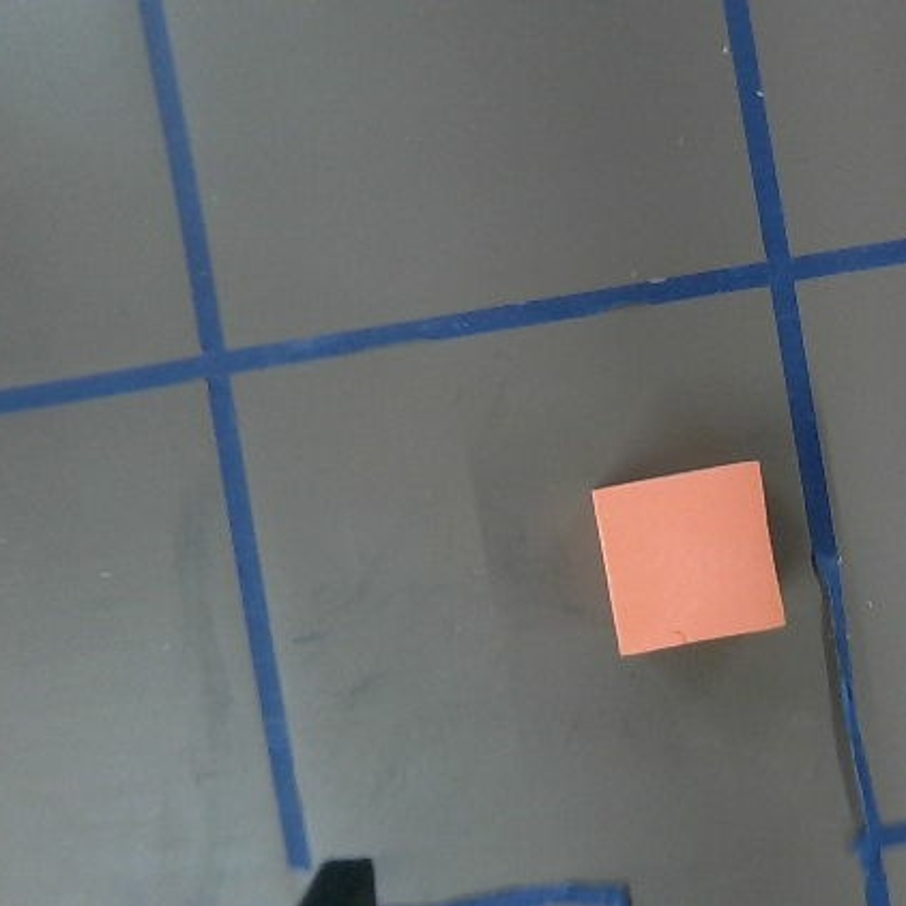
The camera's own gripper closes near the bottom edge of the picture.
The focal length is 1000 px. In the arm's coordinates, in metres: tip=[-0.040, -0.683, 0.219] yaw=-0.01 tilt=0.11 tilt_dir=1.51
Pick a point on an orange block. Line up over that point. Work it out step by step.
Orange block: at (683, 537)
Where the gripper would land: (634, 668)
Gap right in the image: about 0.019 m
Gap up in the image: about 0.050 m
Image right, in the arm's axes = (cos(yaw), sin(yaw)) = (cos(-0.01), sin(-0.01)) = (1.000, -0.010)
Image up, in the arm's axes = (-sin(yaw), cos(yaw)) = (0.010, 1.000)
Move = gap right * image right + gap up * image up = 0.019 * (1.000, -0.010) + 0.050 * (0.010, 1.000) = (0.019, 0.050) m
New position = tip + move = (-0.040, -0.683) + (0.019, 0.050) = (-0.021, -0.633) m
Distance to move = sqrt(0.019^2 + 0.050^2) = 0.053 m
Lined up before the move (within 0.02 m)? 0.053 >= 0.02, so no
